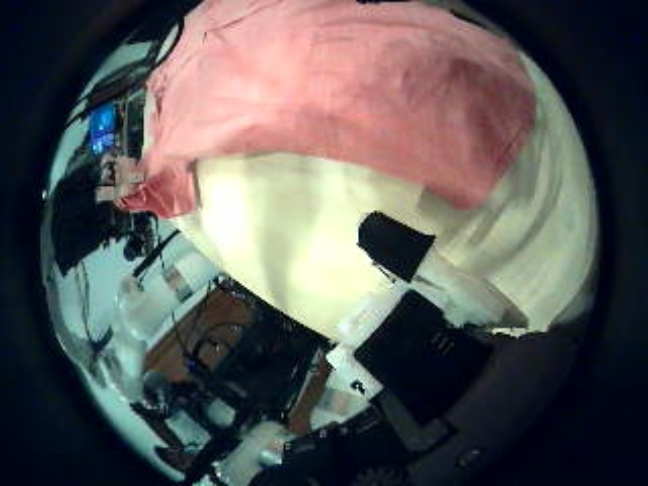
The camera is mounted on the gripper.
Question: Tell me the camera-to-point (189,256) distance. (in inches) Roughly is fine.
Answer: Point (189,256) sits 13 inches from the camera.

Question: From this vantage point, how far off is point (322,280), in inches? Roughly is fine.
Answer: From where the picture was taken, point (322,280) is about 7 inches away.

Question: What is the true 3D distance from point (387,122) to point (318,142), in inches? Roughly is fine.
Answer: The straight-line distance between point (387,122) and point (318,142) is 2 inches.

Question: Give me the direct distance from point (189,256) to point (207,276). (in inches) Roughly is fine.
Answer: A string stretched from point (189,256) to point (207,276) would measure 3 inches.

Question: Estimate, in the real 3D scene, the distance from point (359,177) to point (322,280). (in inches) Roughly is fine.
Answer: Point (322,280) lies at a distance from point (359,177) of about 5 inches.

